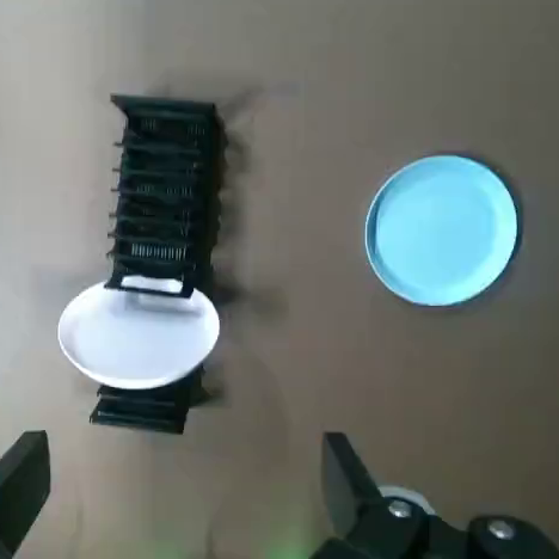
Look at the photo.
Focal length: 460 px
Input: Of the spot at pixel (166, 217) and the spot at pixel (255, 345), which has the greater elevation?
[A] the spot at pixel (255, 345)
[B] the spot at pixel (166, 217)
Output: B
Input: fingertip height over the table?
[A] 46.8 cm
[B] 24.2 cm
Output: A
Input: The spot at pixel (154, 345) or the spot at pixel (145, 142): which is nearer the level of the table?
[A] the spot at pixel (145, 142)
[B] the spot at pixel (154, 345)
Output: A
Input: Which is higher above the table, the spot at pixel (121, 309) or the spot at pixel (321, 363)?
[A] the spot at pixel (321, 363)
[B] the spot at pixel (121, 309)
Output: B
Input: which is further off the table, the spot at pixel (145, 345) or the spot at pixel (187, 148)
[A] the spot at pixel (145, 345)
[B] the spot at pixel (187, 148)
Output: A
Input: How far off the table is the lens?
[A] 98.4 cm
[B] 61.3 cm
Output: B
